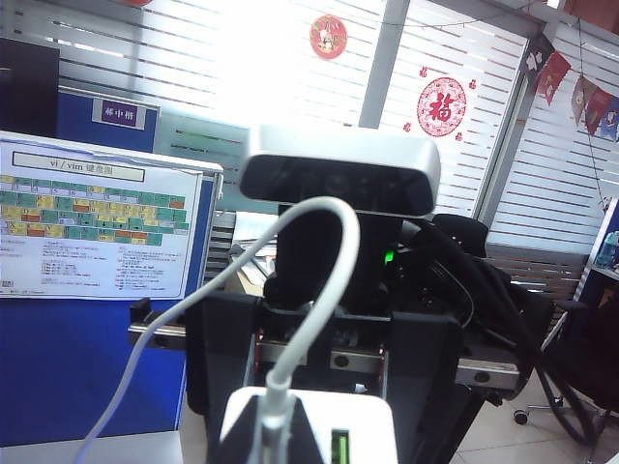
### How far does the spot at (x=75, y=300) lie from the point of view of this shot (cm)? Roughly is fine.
59 centimeters

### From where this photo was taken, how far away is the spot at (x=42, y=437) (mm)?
623 millimeters

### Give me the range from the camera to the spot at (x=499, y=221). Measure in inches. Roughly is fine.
89 inches

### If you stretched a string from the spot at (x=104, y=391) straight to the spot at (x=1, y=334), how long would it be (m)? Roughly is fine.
0.15 meters

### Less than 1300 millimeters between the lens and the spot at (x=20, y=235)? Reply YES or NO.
YES

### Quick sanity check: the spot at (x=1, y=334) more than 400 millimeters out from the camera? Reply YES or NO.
YES

